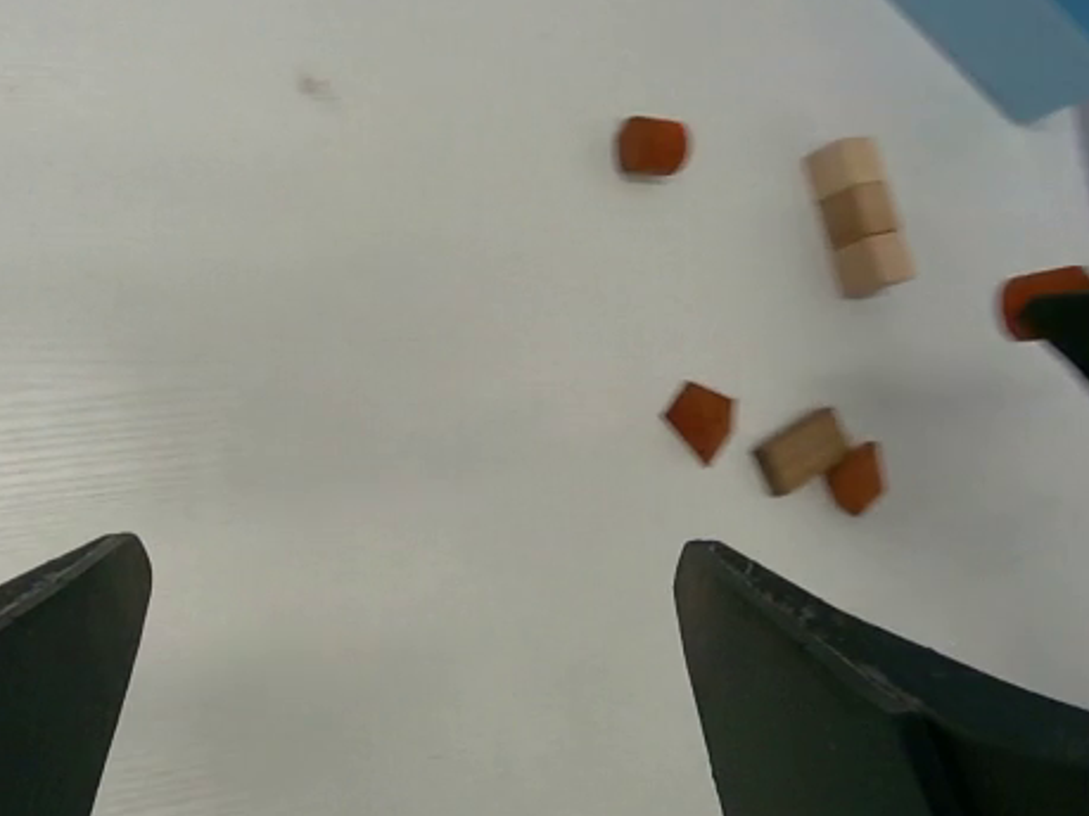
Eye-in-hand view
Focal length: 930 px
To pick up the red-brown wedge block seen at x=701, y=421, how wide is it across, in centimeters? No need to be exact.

3 cm.

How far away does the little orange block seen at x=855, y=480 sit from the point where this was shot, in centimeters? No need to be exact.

53 cm.

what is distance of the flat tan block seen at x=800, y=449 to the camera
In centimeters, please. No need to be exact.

51 cm.

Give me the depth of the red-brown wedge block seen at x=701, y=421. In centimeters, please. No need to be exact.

49 cm.

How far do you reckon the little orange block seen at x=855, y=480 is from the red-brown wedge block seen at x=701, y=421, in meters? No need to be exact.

0.11 m.

